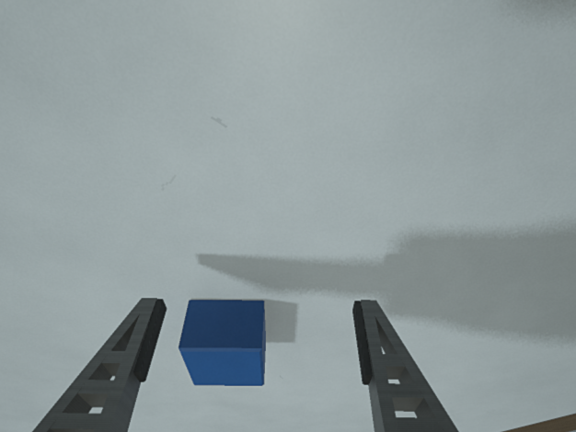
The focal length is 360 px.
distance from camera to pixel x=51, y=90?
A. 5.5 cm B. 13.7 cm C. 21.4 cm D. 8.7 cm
D. 8.7 cm
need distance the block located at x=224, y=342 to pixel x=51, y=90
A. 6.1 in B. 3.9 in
B. 3.9 in
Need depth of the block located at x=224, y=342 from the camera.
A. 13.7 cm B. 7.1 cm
A. 13.7 cm
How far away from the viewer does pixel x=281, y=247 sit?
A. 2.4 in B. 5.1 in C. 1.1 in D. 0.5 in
B. 5.1 in
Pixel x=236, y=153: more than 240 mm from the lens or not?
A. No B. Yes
A. No
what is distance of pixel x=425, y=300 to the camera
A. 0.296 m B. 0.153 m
B. 0.153 m
